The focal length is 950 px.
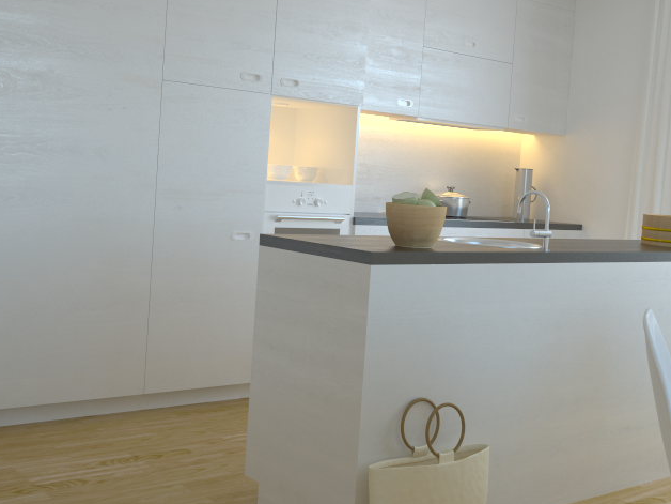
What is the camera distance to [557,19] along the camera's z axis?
248 inches

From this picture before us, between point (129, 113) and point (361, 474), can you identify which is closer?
point (361, 474)

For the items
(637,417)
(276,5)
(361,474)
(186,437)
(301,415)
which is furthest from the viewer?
(276,5)

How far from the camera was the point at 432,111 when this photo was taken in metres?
5.67

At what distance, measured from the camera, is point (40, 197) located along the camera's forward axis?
13.2ft

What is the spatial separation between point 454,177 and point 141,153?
269 centimetres

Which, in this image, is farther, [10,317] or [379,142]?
[379,142]

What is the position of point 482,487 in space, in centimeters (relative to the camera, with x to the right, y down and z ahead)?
(47, 75, 306)

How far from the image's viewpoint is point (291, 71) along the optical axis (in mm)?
4756

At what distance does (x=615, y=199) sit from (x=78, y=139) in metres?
3.60

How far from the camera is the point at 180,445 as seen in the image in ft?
13.2

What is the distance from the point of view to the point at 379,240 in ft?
11.1

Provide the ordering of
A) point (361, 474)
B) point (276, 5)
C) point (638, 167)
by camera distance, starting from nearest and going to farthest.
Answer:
point (361, 474), point (276, 5), point (638, 167)

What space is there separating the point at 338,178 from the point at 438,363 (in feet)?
7.56

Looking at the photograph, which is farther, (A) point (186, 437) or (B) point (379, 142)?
(B) point (379, 142)

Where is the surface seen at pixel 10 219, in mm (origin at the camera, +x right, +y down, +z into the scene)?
(-1349, -135, 3962)

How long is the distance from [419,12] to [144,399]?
2713 mm

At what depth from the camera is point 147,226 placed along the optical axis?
14.3 feet

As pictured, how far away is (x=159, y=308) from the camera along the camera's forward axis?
175 inches

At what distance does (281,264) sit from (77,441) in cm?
140

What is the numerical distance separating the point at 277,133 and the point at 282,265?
237cm

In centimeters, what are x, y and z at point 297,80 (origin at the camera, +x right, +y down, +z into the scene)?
(-19, -87, 478)

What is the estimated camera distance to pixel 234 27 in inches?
178
